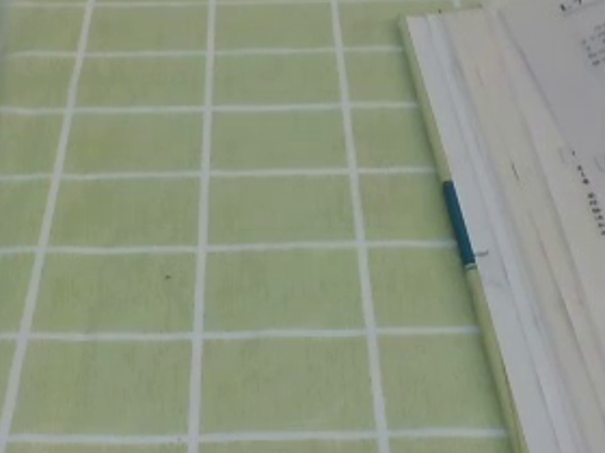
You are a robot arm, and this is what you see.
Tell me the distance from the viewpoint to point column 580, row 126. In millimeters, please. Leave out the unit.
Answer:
441
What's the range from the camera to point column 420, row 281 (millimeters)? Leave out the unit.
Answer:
395
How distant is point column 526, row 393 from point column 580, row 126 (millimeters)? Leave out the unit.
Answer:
124
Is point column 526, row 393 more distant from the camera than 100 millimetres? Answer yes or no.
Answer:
yes
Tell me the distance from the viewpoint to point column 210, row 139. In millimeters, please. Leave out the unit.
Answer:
458
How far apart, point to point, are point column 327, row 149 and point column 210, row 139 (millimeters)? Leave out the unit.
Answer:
41
